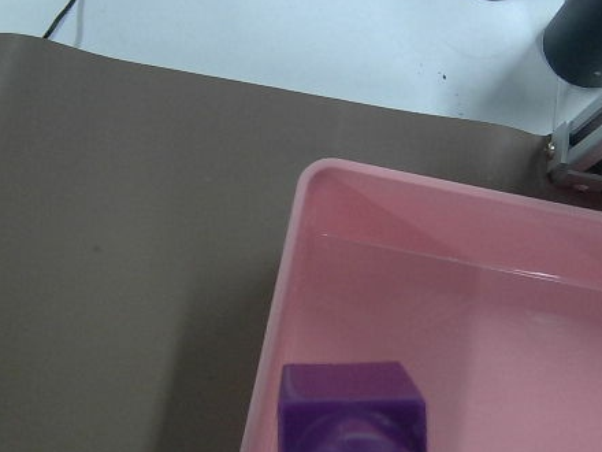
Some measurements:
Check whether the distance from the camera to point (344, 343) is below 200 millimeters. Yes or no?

no

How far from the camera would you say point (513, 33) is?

521 millimeters

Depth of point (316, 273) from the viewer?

358 millimeters

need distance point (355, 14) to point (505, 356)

310 millimeters

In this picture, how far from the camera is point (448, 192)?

269 millimeters

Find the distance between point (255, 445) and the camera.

249 millimeters

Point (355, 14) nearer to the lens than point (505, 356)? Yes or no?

no

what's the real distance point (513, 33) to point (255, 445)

413 millimeters

